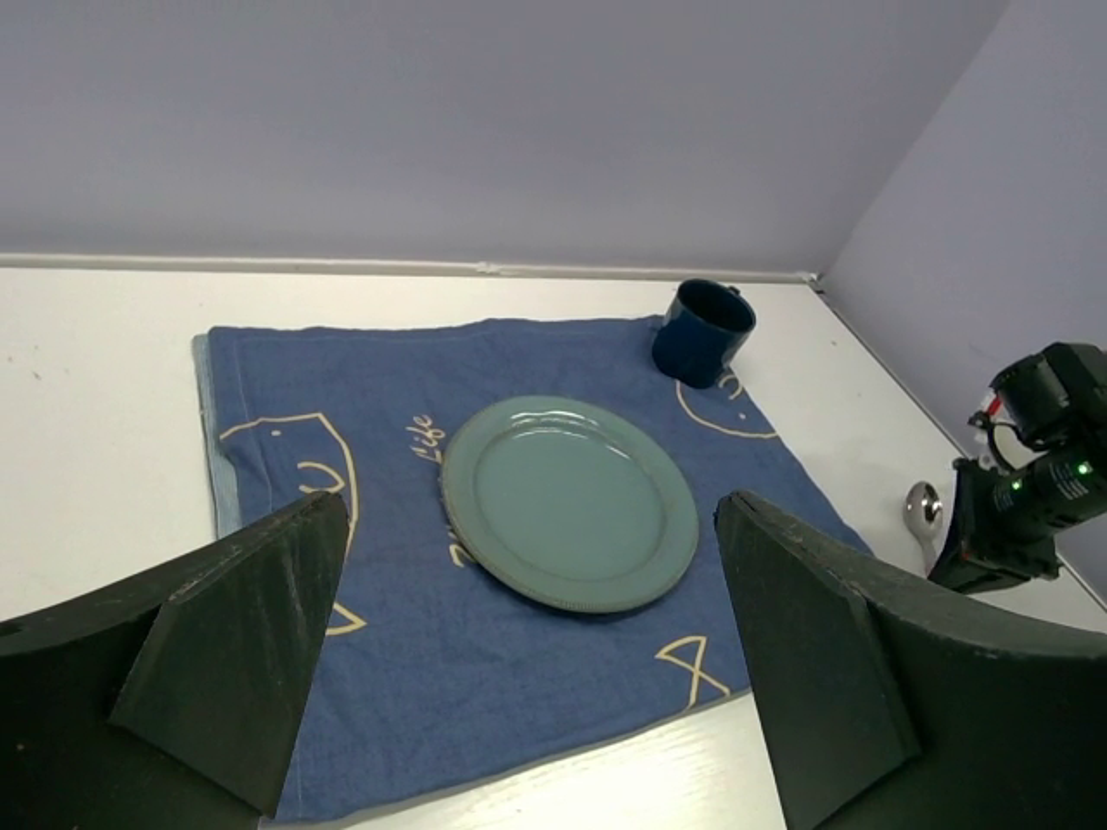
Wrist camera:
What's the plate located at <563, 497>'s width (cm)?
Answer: ~21.6 cm
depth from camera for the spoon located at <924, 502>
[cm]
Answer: ~67.6 cm
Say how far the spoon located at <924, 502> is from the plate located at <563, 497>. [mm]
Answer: ~382 mm
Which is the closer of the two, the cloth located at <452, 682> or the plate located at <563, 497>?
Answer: the cloth
